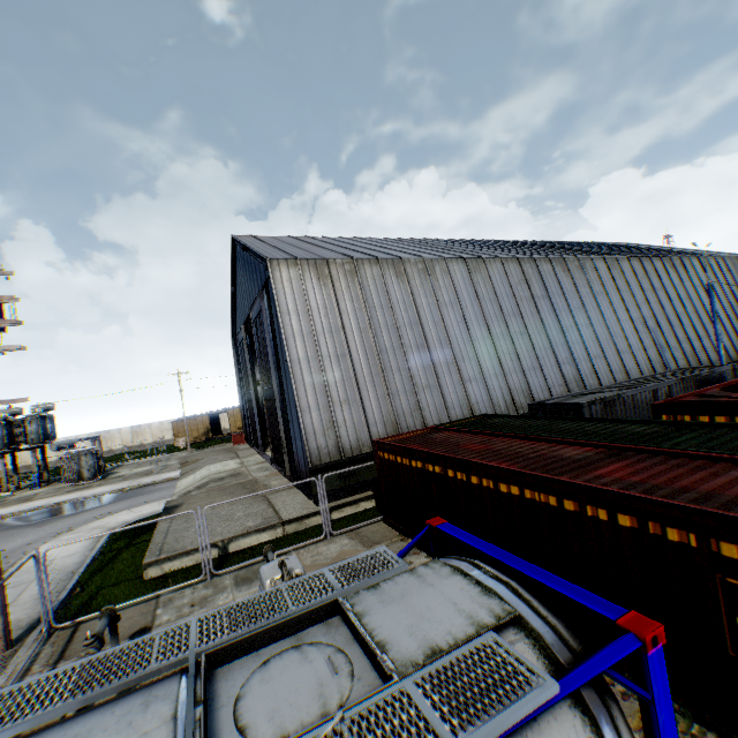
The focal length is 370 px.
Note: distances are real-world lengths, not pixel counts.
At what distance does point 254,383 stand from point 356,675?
31585 mm

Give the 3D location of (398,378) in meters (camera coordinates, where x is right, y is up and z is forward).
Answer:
(1.42, -0.47, 17.78)

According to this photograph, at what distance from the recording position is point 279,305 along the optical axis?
16.7 m

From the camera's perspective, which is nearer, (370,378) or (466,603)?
(466,603)

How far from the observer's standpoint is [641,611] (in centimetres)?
537

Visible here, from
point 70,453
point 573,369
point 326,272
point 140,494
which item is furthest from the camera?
point 70,453

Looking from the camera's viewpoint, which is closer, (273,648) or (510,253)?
(273,648)

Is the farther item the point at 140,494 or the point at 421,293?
the point at 140,494

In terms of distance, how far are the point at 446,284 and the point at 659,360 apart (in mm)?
17388

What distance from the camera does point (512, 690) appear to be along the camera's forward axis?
2527mm

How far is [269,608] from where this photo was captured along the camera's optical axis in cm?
393

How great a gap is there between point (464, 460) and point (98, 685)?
23.4 ft

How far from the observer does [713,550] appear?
4.50m

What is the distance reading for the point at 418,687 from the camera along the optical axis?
8.73 feet

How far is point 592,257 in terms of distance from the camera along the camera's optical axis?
26703 mm

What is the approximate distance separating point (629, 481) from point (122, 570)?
15299 millimetres

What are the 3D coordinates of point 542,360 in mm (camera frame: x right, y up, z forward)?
(10244, 510, 21781)

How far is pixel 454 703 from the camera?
2490 mm

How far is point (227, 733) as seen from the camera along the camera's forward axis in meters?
2.73

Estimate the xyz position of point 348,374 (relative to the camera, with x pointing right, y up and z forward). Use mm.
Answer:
(-924, -238, 16891)

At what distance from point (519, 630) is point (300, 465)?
15.8 metres

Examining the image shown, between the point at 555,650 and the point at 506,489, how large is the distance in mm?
4639

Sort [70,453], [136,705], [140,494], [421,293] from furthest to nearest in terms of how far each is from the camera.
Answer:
[70,453]
[140,494]
[421,293]
[136,705]
